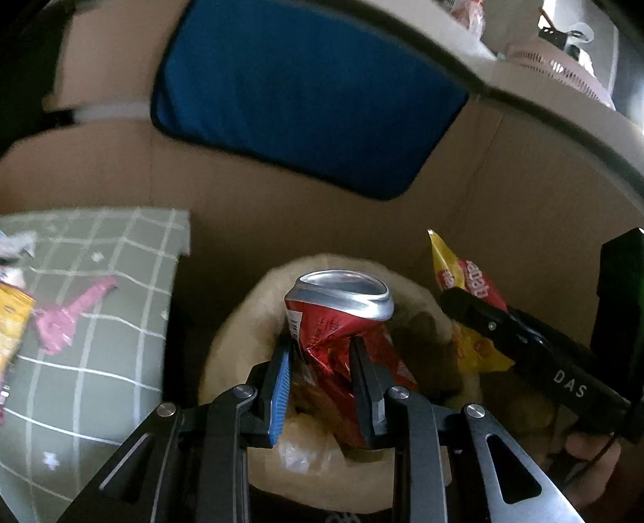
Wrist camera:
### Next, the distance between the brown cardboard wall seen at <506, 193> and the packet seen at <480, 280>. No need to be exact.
approximately 20cm

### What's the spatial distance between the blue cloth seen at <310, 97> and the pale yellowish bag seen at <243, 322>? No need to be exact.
approximately 24cm

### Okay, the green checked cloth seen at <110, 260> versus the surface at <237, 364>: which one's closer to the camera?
the surface at <237, 364>

